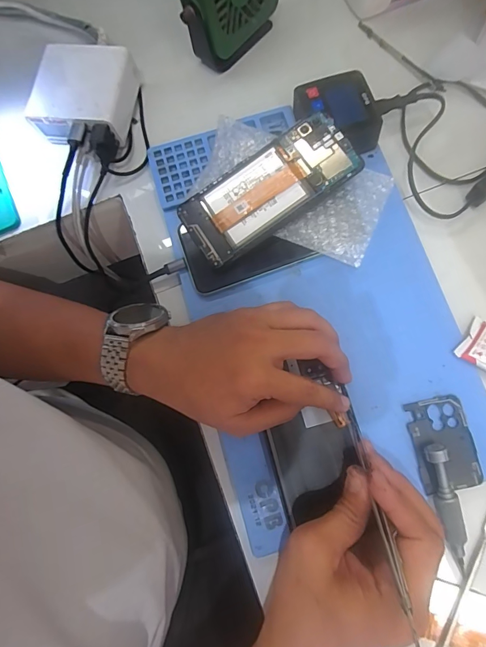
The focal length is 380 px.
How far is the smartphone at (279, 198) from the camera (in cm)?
33.7
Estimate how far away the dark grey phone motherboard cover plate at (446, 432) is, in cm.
30.7
